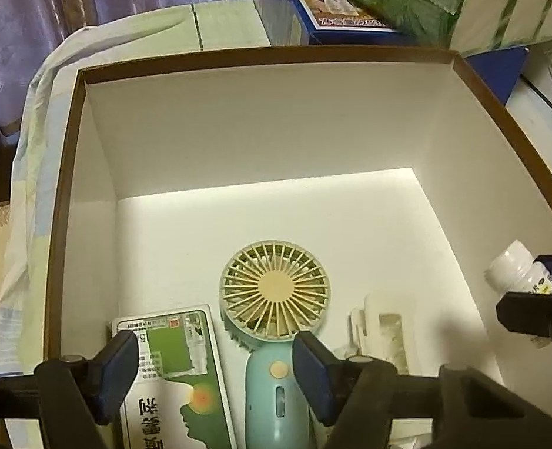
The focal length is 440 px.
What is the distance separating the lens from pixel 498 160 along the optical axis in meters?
0.243

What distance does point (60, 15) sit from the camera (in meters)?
1.110

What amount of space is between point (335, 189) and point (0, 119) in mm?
1469

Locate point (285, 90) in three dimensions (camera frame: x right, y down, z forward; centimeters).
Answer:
(0.7, -8.2, 26.2)

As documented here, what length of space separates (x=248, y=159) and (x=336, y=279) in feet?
0.338

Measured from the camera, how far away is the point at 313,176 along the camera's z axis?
33.6 centimetres

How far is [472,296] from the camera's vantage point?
11.32 inches

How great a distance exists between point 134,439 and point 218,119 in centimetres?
19.3

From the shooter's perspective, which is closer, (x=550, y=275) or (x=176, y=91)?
(x=550, y=275)

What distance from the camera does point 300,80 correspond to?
0.846ft

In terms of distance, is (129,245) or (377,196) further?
(377,196)

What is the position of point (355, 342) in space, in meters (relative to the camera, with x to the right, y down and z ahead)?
(0.050, 0.073, 0.263)

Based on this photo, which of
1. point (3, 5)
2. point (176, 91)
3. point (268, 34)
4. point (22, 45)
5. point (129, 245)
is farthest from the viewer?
point (22, 45)

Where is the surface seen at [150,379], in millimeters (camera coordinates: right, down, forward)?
(-62, 79, 207)

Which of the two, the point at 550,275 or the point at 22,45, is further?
the point at 22,45

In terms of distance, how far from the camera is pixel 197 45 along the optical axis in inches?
17.25

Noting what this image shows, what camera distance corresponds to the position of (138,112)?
250 mm

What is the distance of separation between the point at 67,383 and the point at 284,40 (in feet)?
1.221

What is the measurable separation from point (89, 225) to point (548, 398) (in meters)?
0.278

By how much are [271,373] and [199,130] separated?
156 millimetres

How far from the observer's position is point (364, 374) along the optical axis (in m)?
0.097

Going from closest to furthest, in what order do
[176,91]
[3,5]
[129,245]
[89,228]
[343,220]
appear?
1. [89,228]
2. [176,91]
3. [129,245]
4. [343,220]
5. [3,5]

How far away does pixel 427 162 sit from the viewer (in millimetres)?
329
